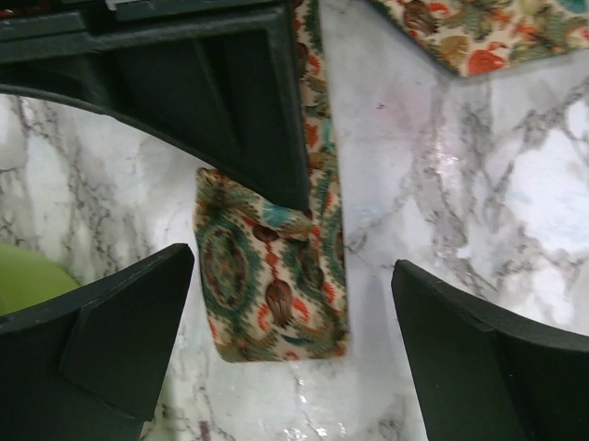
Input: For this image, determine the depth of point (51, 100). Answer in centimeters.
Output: Close to 11.3 centimeters.
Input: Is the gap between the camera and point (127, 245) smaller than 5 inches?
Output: no
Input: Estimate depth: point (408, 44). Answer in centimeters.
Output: It's about 17.8 centimeters away.
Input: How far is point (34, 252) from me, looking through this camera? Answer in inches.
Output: I'd estimate 8.0 inches.
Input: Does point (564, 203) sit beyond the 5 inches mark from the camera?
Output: yes
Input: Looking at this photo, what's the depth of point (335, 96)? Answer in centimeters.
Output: It's about 18.2 centimeters away.
